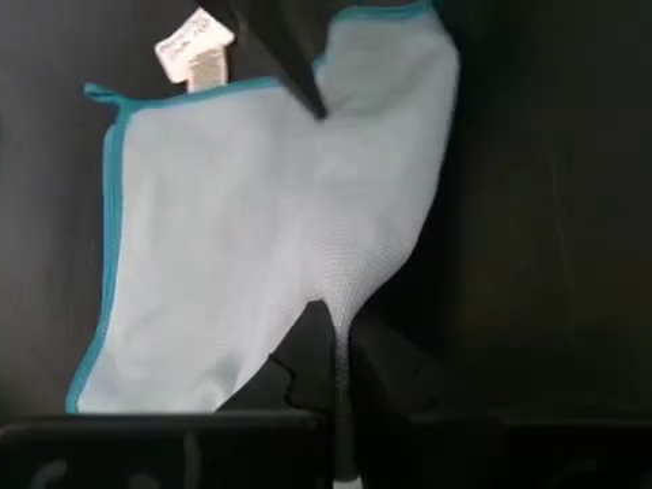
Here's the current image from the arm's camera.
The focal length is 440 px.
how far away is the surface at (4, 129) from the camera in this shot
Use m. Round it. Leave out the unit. 0.28
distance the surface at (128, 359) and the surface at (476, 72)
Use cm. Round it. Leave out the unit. 20
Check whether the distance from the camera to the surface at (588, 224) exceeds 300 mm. No
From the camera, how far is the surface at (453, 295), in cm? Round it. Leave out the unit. 18
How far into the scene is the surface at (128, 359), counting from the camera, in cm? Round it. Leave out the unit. 20
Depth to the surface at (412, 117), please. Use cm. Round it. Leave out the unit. 15
